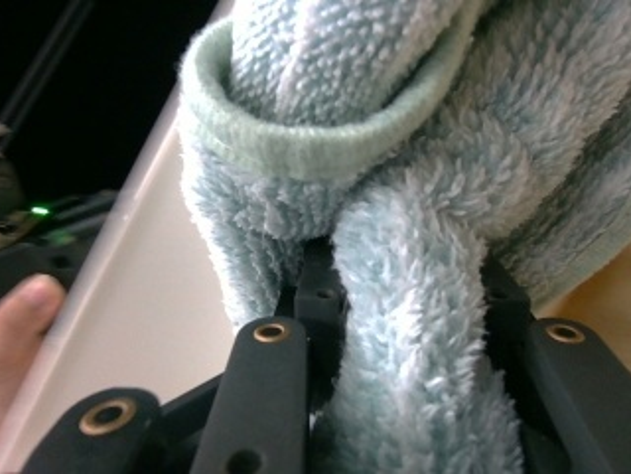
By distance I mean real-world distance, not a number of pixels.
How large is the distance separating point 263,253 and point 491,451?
51mm

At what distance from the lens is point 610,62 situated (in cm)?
7.1

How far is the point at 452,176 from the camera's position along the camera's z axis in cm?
7.1

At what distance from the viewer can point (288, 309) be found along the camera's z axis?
0.086m

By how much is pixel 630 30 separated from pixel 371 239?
0.059 meters

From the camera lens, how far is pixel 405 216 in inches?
2.72

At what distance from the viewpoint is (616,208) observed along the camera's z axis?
0.090 meters

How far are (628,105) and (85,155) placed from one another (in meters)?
1.124

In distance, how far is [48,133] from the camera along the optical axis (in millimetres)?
996

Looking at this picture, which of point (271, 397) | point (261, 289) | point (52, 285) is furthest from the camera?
point (52, 285)

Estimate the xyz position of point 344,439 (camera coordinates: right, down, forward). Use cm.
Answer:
(0.4, 3.0, 6.3)

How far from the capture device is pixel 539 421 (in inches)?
2.45

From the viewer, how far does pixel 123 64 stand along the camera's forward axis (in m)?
1.066

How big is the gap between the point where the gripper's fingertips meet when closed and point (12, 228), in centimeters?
22.7

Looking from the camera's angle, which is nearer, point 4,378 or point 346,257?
point 346,257

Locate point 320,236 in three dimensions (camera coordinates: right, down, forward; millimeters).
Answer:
(1, 0, 84)

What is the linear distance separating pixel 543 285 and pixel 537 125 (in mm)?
47

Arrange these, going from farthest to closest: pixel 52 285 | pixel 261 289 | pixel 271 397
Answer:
pixel 52 285 → pixel 261 289 → pixel 271 397

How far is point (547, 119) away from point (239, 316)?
73mm

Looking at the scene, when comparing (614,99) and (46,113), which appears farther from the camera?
(46,113)

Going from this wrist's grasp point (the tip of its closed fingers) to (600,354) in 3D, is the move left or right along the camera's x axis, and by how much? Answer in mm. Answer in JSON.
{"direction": "right", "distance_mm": 25}

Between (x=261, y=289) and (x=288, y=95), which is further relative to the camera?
(x=261, y=289)

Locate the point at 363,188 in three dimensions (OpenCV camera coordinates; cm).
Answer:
(0.8, -0.8, 7.4)

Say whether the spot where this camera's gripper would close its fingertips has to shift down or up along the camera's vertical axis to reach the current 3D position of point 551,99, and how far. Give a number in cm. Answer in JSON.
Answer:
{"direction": "up", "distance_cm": 3.1}

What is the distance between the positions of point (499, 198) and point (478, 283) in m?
0.016

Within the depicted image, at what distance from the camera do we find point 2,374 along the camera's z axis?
0.234 metres

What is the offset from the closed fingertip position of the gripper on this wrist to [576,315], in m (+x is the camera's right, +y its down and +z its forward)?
(0.079, 0.023, 0.041)
